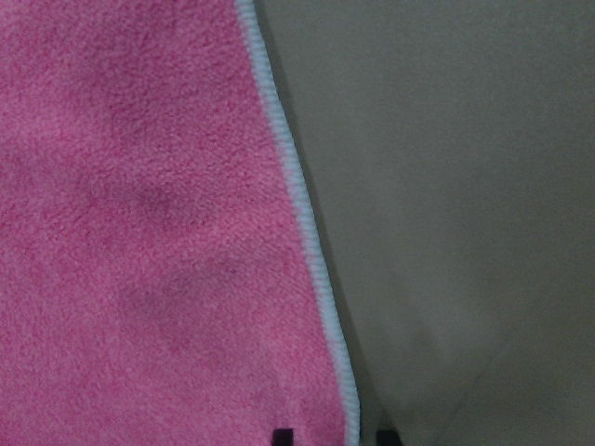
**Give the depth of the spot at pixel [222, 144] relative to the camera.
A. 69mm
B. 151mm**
B

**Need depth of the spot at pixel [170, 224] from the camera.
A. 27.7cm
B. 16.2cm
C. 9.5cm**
B

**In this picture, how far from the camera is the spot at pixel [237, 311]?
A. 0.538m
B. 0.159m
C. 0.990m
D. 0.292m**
B

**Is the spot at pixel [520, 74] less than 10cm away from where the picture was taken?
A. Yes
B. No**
B

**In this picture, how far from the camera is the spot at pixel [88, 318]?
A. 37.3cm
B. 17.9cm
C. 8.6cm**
B

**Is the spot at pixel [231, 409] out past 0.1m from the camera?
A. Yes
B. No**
A

